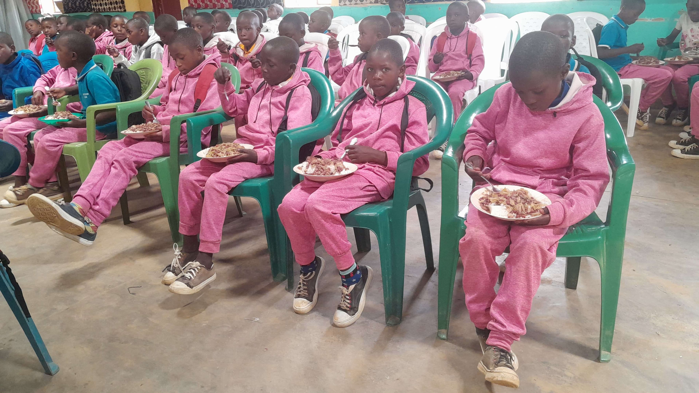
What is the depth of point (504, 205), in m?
1.61
